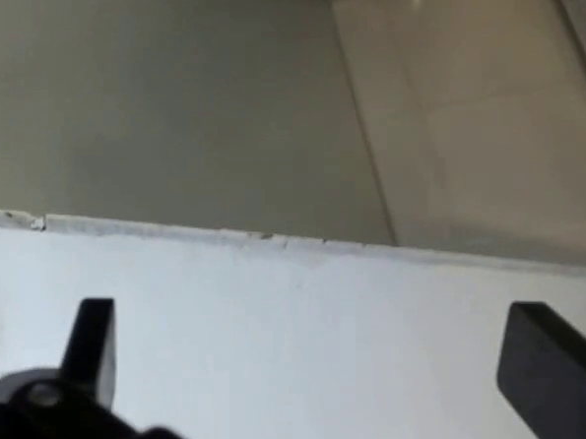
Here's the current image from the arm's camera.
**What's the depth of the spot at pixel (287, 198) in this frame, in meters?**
0.702

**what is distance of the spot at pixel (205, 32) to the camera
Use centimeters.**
79.4

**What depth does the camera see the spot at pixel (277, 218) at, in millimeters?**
692

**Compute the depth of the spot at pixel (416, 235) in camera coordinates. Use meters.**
0.684

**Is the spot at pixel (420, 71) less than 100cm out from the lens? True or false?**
True.

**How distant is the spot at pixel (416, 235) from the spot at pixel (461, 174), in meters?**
0.077

